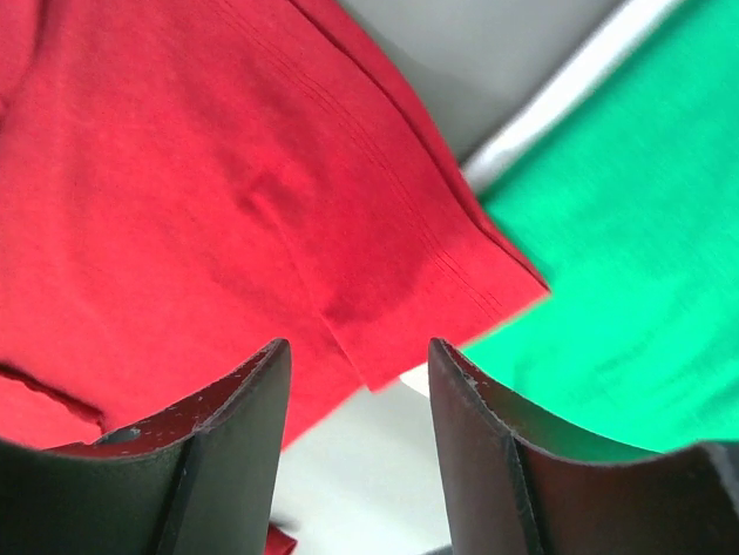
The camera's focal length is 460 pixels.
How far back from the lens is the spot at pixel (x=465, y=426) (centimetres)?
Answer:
Approx. 9.4 centimetres
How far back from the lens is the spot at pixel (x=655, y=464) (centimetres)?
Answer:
Approx. 3.9 centimetres
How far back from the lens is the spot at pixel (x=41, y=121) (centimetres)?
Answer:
Approx. 22.3 centimetres
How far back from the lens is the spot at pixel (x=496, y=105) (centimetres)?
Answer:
Approx. 18.3 centimetres
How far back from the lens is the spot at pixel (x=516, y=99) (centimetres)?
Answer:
Approx. 18.1 centimetres
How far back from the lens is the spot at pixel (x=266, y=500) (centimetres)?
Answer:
Approx. 11.0 centimetres
